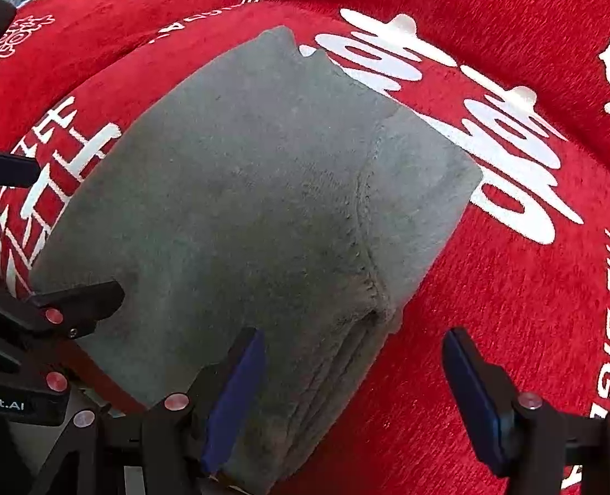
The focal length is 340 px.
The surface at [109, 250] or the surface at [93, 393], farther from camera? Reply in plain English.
the surface at [93, 393]
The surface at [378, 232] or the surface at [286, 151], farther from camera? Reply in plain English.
the surface at [286, 151]
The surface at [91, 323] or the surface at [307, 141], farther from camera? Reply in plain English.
the surface at [307, 141]
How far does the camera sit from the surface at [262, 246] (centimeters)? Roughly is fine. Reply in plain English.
Roughly 16 cm from the viewpoint.
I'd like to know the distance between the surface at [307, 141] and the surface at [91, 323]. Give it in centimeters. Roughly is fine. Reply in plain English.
Around 15 cm, point to point.
